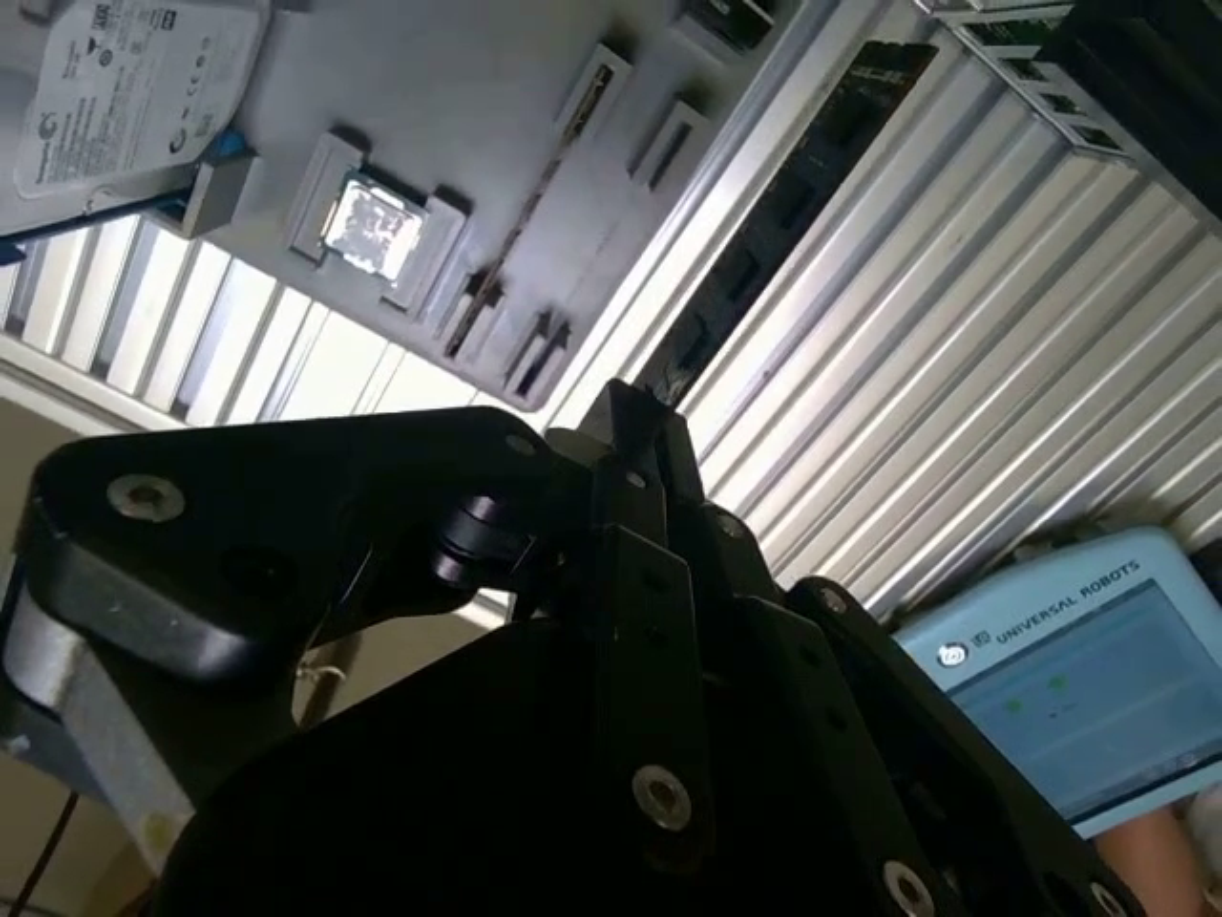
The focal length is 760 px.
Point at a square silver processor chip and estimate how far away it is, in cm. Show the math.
Pixel: (375, 228)
Opposite edges: (334, 208), (412, 250)
Size in pixels = √((412 - 334)² + (250 - 208)²) = 89 px
Actual size ≈ 3.5 cm
Distance from the camera = focal length · actual size / size in pixels = 760 · 3.5 / 89 = 29.9 cm
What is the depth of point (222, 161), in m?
0.289
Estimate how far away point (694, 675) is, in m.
0.080
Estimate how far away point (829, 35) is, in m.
0.296
